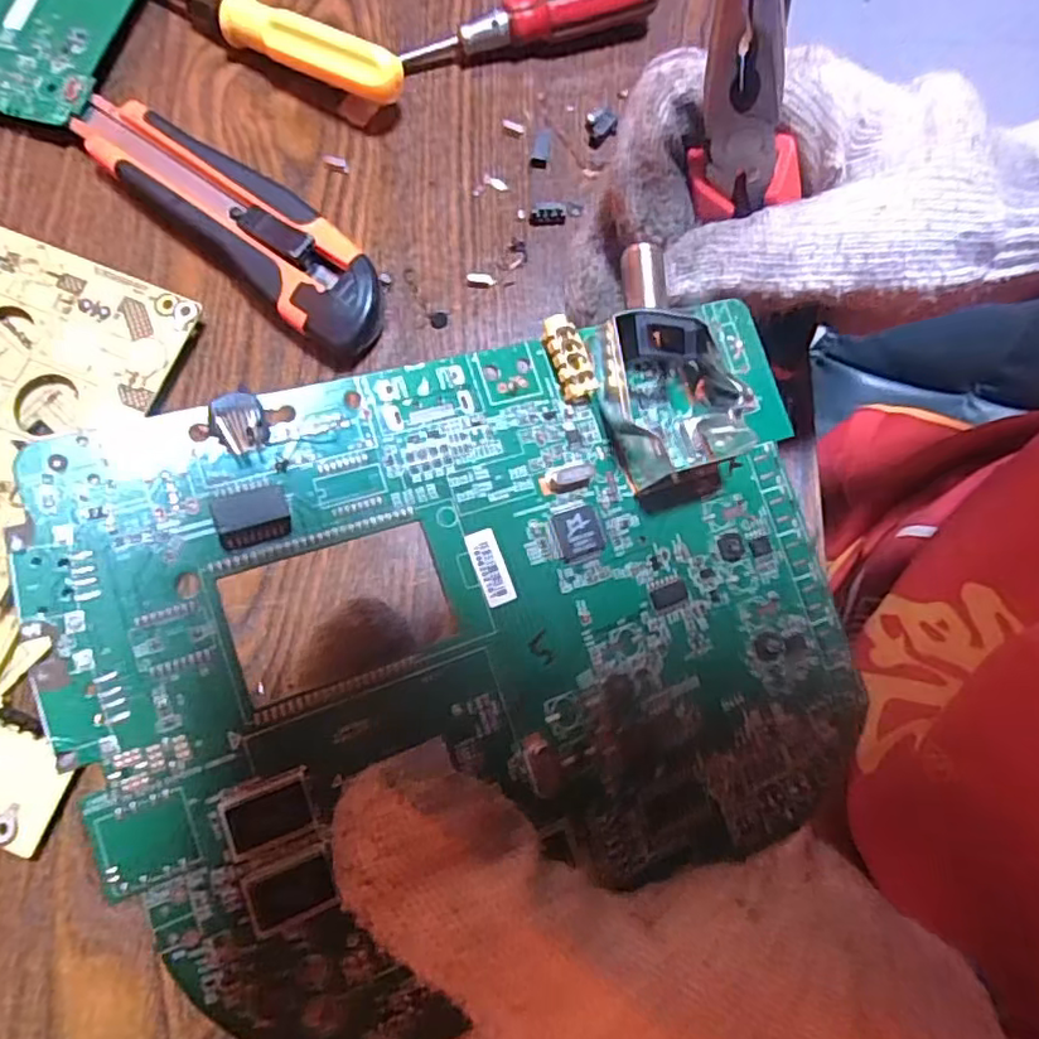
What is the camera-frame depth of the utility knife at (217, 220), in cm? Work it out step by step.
Edge pixels: (92, 96), (379, 337)
True span across the line of sight ≈ 14.6 cm
Span in pixels = sqrt((379 - 92)^2 + (337 - 96)^2) = 375 px
Focal length ≈ 720 px
Depth = focal length * true span / span in pixels = 720 * 14.6 / 375 = 28.0 cm
